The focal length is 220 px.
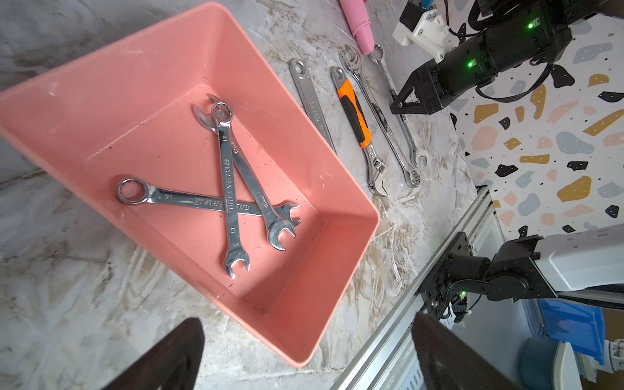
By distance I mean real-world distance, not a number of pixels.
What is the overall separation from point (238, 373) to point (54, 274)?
0.172 m

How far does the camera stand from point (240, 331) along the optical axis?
225 millimetres

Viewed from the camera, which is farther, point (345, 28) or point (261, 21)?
point (345, 28)

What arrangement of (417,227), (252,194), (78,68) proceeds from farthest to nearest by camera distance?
(417,227)
(252,194)
(78,68)

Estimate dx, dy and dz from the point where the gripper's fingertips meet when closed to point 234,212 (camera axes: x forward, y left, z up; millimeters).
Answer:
(127, 76, 41)

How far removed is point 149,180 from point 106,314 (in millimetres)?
105

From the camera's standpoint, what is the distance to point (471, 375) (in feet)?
0.201

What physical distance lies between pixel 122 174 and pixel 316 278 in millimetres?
199

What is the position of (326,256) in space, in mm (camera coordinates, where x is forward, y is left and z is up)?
(249, -20, -57)

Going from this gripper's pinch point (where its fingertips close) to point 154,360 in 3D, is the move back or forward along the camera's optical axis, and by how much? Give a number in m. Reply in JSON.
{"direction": "back", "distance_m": 0.026}

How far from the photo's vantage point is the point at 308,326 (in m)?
0.196

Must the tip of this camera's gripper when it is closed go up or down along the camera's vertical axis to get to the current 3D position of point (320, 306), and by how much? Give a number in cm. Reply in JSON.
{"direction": "down", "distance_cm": 4.0}

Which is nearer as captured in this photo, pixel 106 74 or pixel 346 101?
pixel 106 74

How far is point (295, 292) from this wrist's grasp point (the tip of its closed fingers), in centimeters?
15.3

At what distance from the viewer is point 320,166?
227mm

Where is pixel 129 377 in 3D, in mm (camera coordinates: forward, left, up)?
(63, 52, -47)

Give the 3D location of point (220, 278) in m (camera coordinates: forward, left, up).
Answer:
(0.217, 0.087, -0.069)

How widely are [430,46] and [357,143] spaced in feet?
0.520

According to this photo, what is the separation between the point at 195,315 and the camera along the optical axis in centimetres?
20.5

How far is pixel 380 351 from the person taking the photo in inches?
12.76

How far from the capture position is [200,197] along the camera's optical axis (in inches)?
8.29

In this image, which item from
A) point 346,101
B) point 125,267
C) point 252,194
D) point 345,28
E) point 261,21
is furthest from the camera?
point 345,28

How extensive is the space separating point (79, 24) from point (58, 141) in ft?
0.368

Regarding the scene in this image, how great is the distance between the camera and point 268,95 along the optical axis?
0.198 metres

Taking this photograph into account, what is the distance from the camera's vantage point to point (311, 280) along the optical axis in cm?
24.0

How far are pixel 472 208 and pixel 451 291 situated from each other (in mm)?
236
